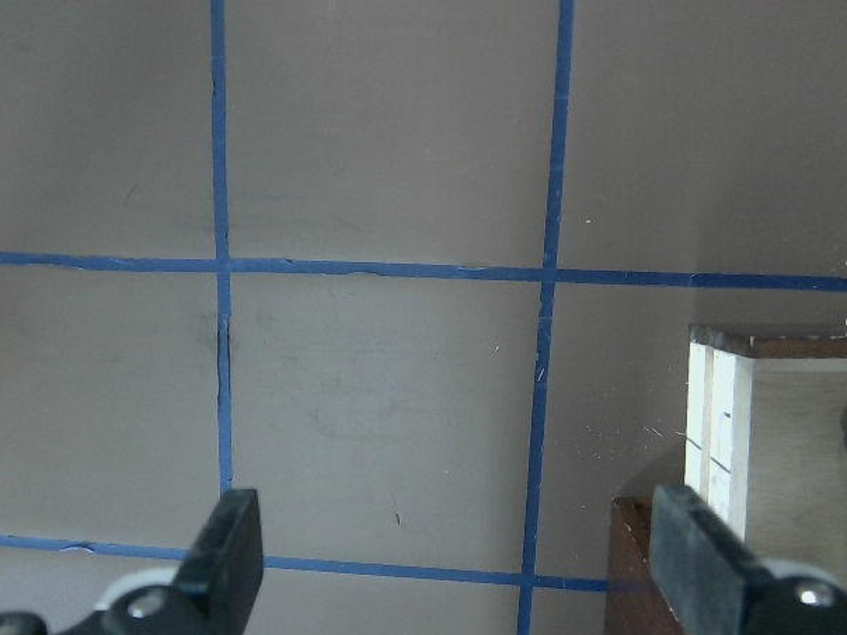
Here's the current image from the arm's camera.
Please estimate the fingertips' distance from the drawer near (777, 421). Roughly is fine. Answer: 26 centimeters
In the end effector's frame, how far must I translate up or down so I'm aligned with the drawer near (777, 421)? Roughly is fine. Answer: 5 centimeters down
